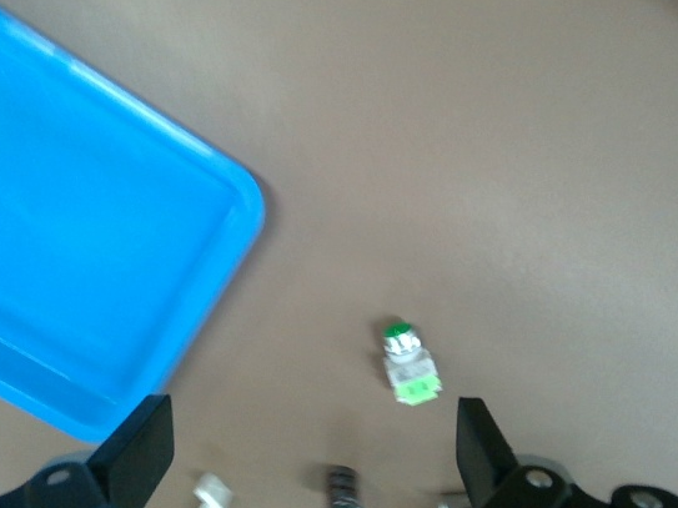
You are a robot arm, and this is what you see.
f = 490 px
**Question:** Next target the blue tray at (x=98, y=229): what gripper-frame move gets the fingertips there? No need to be exact.
**Answer:** left by 0.19 metres, up by 0.05 metres, forward by 0.24 metres

